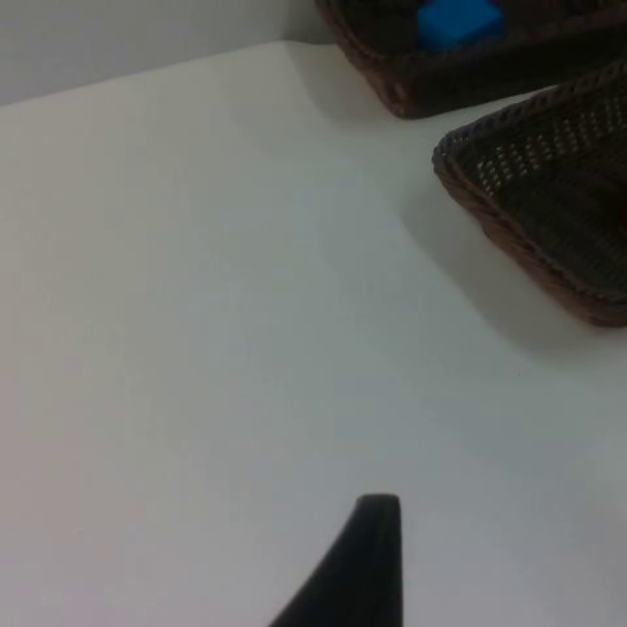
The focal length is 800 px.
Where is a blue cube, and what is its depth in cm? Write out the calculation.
Pixel: (448, 22)
Edge pixels: (418, 24), (503, 24)
Span in pixels = 503 - 418 = 85 px
Physical span ~ 6.7 cm
Distance = focal length * physical span / span in pixels = 800 * 6.7 / 85 = 63.1 cm
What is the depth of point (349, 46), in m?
0.607
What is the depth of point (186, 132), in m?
0.659
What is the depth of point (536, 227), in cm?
55.3
